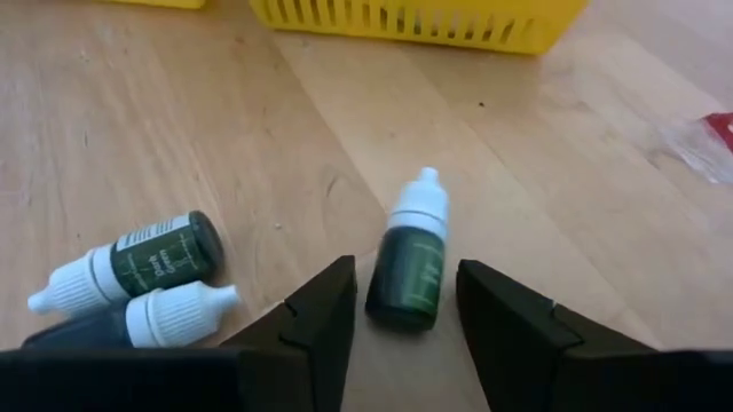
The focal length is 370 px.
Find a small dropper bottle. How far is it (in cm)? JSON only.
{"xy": [403, 296], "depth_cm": 9.1}
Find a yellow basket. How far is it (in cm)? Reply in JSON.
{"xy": [518, 26], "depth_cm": 14.1}
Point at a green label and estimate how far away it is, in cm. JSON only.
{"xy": [158, 261], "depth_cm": 9.6}
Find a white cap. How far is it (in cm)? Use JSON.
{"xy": [174, 315], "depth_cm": 9.1}
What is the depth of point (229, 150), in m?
0.135
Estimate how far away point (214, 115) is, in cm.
14.3
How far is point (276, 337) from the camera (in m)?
0.061
